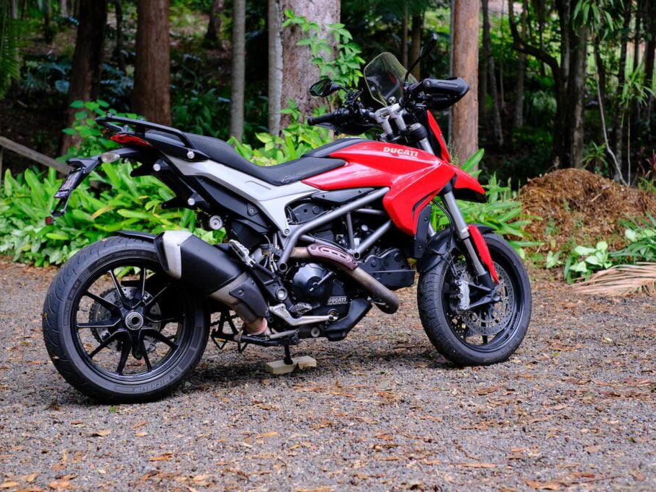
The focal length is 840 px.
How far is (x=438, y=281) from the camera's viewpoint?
4.44 metres

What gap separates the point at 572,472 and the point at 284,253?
167 cm

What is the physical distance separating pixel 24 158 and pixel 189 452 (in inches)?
556

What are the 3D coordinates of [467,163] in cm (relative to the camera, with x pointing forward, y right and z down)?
(788, 130, -77)

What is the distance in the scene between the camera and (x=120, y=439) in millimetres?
3445

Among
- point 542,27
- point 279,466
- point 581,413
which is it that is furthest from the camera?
point 542,27

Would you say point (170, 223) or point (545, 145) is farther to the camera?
point (545, 145)

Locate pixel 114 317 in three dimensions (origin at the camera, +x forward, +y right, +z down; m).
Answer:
(3.90, -0.99, 0.33)

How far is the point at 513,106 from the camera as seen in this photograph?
20883 mm

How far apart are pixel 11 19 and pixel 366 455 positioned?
8797mm

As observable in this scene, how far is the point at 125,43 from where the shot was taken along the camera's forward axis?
21629 millimetres

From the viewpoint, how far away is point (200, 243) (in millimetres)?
3865

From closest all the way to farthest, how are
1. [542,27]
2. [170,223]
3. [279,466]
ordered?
[279,466]
[170,223]
[542,27]

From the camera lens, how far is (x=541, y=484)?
2.93 m

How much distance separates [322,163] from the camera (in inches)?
165

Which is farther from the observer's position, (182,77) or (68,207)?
(182,77)

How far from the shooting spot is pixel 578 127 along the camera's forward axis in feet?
41.1

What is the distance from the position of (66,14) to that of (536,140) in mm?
14528

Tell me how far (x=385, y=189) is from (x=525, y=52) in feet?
39.1

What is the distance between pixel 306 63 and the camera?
7.94 m

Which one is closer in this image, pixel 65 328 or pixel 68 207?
pixel 65 328

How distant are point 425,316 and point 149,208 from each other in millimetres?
3777

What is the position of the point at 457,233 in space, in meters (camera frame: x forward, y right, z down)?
(4.55, 0.70, -0.07)
